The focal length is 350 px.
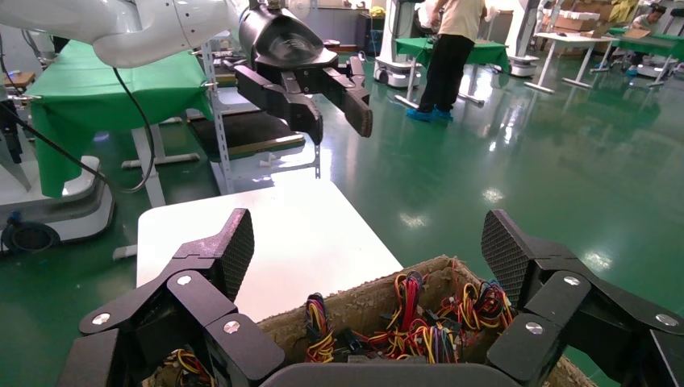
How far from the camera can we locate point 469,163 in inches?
102.81

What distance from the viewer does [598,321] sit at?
0.09 meters

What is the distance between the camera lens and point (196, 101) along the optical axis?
149.3 cm

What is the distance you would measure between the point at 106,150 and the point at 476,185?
2711 millimetres

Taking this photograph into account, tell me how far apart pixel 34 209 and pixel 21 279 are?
0.32 m

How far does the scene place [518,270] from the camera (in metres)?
0.11

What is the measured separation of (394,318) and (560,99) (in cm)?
432.5

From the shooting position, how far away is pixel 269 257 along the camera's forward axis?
33.09 inches

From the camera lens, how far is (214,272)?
0.360ft

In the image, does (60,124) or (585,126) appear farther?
(585,126)

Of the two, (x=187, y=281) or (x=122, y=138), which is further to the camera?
(x=122, y=138)

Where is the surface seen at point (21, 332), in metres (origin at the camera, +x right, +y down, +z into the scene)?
(-1.262, 0.529, 1.365)

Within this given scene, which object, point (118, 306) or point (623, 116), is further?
point (623, 116)

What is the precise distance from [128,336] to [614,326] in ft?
0.39

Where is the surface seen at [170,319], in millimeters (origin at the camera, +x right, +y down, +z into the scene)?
(-46, 33, 93)

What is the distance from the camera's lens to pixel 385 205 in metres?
2.17

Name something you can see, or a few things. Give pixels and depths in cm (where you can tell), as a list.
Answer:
- white table (266, 234): 91.4 cm
- bundles (412, 322)
- person (448, 56): 296.1 cm

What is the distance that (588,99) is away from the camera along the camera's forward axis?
3864 mm
